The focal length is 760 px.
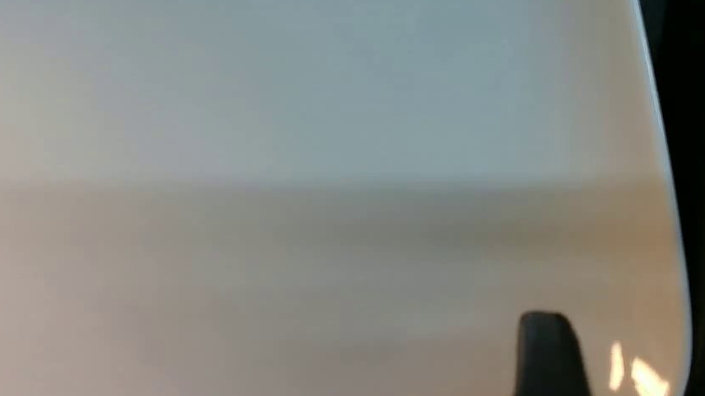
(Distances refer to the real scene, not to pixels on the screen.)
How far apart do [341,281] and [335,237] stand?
0.011 meters

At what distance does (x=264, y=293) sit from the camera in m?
0.187

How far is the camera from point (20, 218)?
0.634ft

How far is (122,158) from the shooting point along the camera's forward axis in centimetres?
18.6

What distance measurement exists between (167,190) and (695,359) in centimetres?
12.6

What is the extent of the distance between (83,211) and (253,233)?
0.134 feet

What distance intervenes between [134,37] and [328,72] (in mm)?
45

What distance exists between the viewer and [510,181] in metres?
0.170

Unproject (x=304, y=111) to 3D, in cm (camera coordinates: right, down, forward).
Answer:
(-1.1, -2.0, 17.7)

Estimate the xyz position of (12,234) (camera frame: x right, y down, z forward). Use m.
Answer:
(-0.081, 0.009, 0.194)

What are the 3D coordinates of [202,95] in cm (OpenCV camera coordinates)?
(-3.4, -2.4, 18.0)

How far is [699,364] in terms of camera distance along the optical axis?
0.526 ft

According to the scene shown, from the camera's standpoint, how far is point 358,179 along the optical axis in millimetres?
178

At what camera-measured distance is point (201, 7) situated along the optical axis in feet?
0.575

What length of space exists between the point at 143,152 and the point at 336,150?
0.149 ft

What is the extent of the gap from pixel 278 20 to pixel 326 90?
1.9cm

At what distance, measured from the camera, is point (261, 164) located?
18.2 centimetres

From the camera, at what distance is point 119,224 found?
19.0 cm
